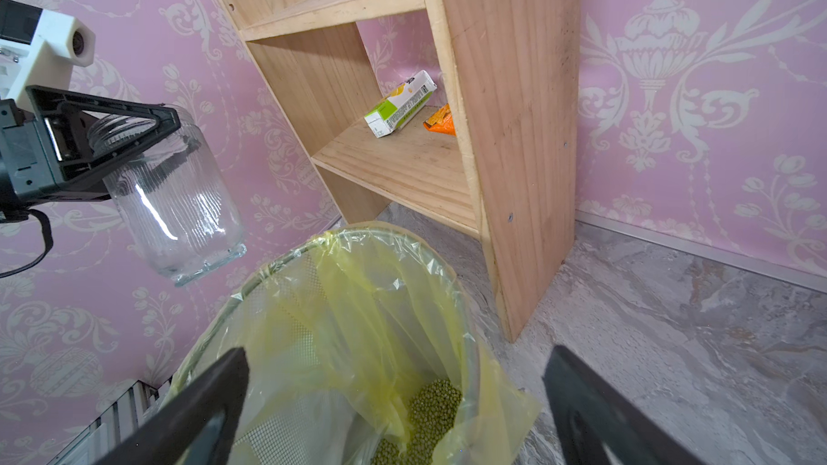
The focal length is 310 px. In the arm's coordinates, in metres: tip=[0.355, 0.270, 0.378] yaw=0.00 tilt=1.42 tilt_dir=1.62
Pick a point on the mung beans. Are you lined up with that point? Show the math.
Mung beans: at (431, 405)
Spot straight below the gripper: (453, 462)
Offset right in the picture ≈ -0.061 m
Offset up in the picture ≈ 0.120 m
Picture right, in the arm's axes = (cos(yaw), sin(yaw)) = (cos(0.00), sin(0.00)) = (1.000, 0.000)
Picture up, in the arm's axes = (-sin(yaw), cos(yaw)) = (0.000, 1.000)
Move = offset right × picture right + offset up × picture up = -0.061 × (1.000, 0.000) + 0.120 × (0.000, 1.000) = (-0.061, 0.120) m
Target = tip + move = (0.355, 0.270) + (-0.061, 0.120) = (0.294, 0.390) m
Distance to move = √((-0.061)² + 0.120²) = 0.135 m
Lined up (within 0.02 m)? 0.135 ≥ 0.02, so no
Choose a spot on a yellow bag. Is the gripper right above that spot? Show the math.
Yellow bag: at (356, 301)
Spot straight below the gripper: (453, 462)
Offset right in the picture ≈ -0.094 m
Offset up in the picture ≈ 0.150 m
Picture right, in the arm's axes = (cos(yaw), sin(yaw)) = (cos(0.00), sin(0.00)) = (1.000, 0.000)
Picture up, in the arm's axes = (-sin(yaw), cos(yaw)) = (0.000, 1.000)
Move = offset right × picture right + offset up × picture up = -0.094 × (1.000, 0.000) + 0.150 × (0.000, 1.000) = (-0.094, 0.150) m
Target = tip + move = (0.355, 0.270) + (-0.094, 0.150) = (0.261, 0.420) m
Distance to move = √((-0.094)² + 0.150²) = 0.177 m
Lined up (within 0.02 m)? 0.177 ≥ 0.02, so no
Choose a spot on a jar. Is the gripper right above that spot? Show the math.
Jar: at (177, 201)
Spot straight below the gripper: (453, 462)
Offset right in the picture ≈ -0.192 m
Offset up in the picture ≈ 0.153 m
Picture right, in the arm's axes = (cos(yaw), sin(yaw)) = (cos(0.00), sin(0.00)) = (1.000, 0.000)
Picture up, in the arm's axes = (-sin(yaw), cos(yaw)) = (0.000, 1.000)
Move = offset right × picture right + offset up × picture up = -0.192 × (1.000, 0.000) + 0.153 × (0.000, 1.000) = (-0.192, 0.153) m
Target = tip + move = (0.355, 0.270) + (-0.192, 0.153) = (0.163, 0.423) m
Distance to move = √((-0.192)² + 0.153²) = 0.246 m
Lined up (within 0.02 m)? 0.246 ≥ 0.02, so no
